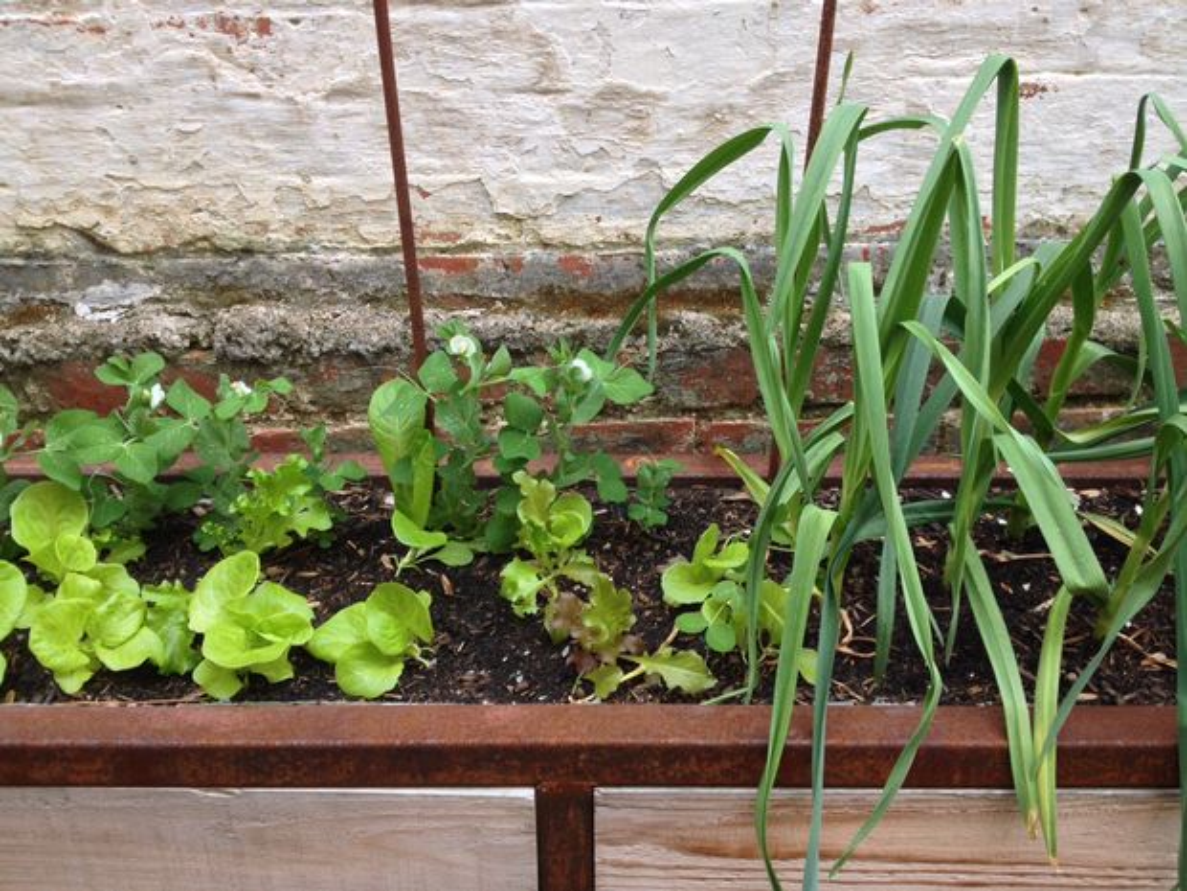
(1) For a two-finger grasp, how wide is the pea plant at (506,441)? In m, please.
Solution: 0.25 m
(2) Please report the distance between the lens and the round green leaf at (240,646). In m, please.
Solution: 1.36 m
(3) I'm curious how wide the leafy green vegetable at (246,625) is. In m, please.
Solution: 0.10 m
